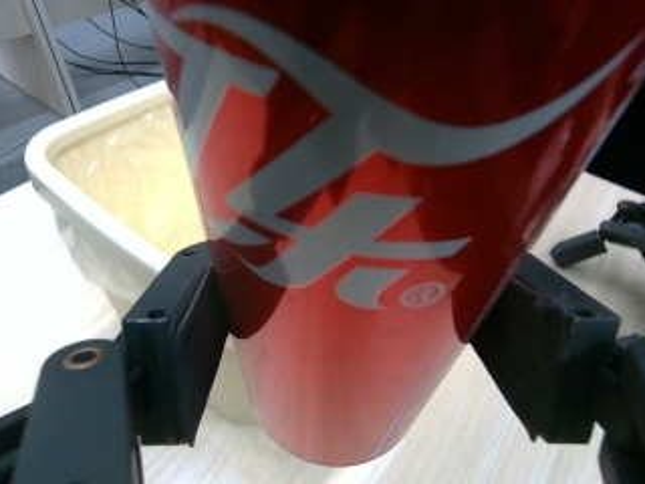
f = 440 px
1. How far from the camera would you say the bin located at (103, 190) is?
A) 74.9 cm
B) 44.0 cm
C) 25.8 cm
C
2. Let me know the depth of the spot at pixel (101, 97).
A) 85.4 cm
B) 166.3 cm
B
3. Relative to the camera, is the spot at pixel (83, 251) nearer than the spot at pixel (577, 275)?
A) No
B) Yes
B
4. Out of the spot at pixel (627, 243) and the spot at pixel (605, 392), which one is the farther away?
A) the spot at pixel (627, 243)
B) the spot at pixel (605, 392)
A
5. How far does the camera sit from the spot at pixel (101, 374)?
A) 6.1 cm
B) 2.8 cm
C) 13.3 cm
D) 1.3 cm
A
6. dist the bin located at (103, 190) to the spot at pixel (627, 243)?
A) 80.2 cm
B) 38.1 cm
B
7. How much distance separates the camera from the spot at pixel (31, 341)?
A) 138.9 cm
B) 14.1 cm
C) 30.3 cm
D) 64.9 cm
C
